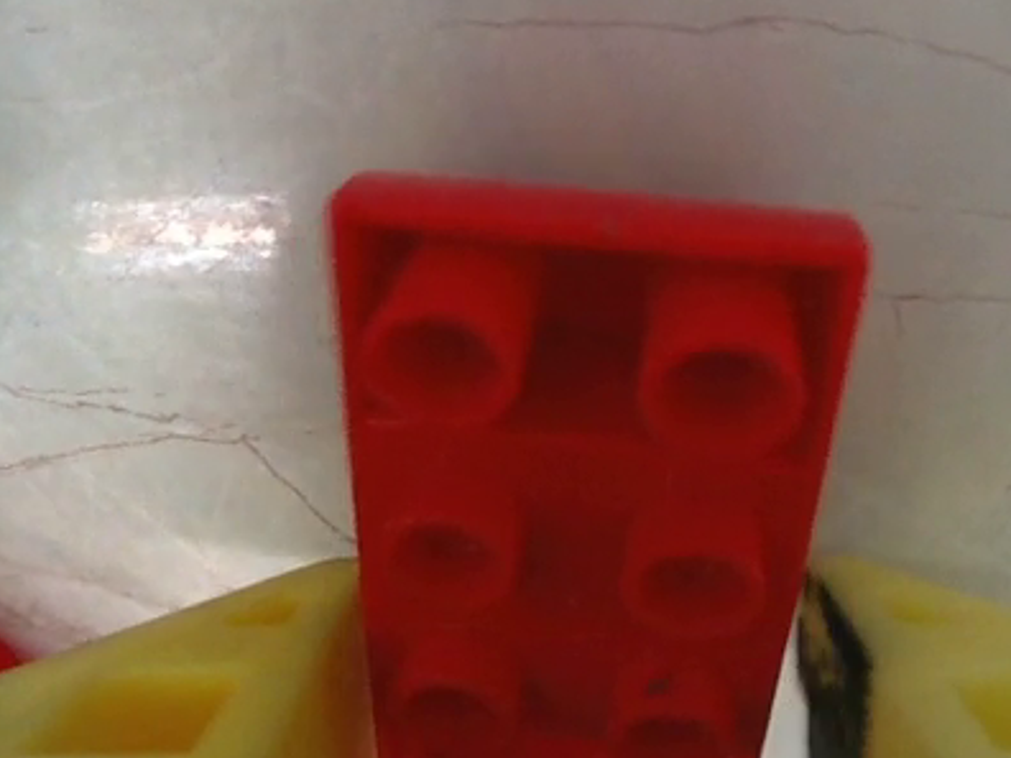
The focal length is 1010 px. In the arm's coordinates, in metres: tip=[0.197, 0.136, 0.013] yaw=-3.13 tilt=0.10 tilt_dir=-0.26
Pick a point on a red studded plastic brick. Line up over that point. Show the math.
Red studded plastic brick: at (593, 435)
Spot straight below the gripper: (591, 611)
Gap right in the image ≈ 0.002 m
Gap up in the image ≈ 0.029 m
Image right, in the arm's axes = (cos(yaw), sin(yaw)) = (cos(-3.13), sin(-3.13)) = (-1.000, -0.012)
Image up, in the arm's axes = (-sin(yaw), cos(yaw)) = (0.012, -1.000)
Move = gap right * image right + gap up * image up = 0.002 * (-1.000, -0.012) + 0.029 * (0.012, -1.000) = (-0.002, -0.029) m
New position = tip + move = (0.197, 0.136) + (-0.002, -0.029) = (0.195, 0.107) m
Length of the move = sqrt((-0.002)^2 + (-0.029)^2) = 0.029 m
Lined up already (within 0.02 m)? 0.029 >= 0.02, so no
